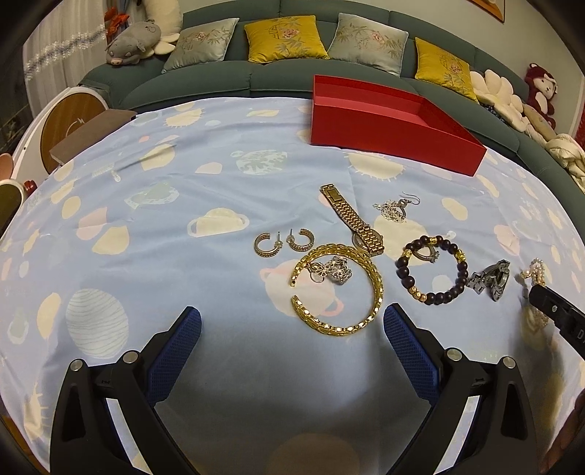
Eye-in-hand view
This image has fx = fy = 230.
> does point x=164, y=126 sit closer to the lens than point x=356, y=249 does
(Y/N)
N
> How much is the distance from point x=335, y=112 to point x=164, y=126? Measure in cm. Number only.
27.5
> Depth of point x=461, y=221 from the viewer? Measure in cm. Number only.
17.6
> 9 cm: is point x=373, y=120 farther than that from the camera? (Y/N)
Y
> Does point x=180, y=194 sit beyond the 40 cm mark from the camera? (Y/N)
N
